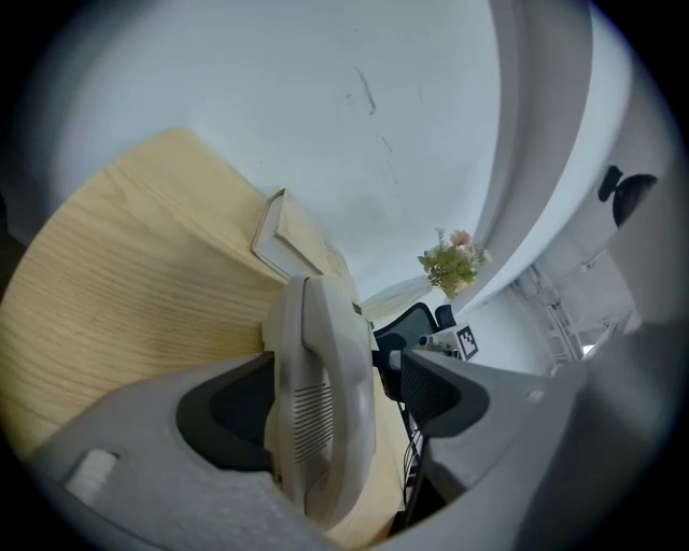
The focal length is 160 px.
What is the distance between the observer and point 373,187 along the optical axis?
1.101 ft

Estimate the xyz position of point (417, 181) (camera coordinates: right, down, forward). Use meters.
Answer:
(0.181, -0.226, 0.347)

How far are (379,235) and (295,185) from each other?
27.7 cm

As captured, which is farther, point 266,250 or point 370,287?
point 370,287

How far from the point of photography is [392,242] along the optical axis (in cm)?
51.4

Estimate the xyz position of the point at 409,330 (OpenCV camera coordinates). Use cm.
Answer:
(47.3, 40.8, 107.4)

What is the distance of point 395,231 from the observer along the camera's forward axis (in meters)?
0.48

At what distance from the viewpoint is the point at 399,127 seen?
0.777 feet

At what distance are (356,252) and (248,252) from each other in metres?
0.36

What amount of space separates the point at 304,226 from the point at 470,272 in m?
0.38

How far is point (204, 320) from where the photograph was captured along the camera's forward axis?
102 millimetres

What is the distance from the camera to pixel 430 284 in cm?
39.5

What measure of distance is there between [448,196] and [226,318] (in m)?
0.57

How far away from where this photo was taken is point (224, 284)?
13.3cm

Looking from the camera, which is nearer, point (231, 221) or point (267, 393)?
point (267, 393)

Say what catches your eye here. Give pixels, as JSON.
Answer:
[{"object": "handset", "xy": [352, 398]}]

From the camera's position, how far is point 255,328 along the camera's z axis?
0.475ft

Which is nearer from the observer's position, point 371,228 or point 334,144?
point 334,144
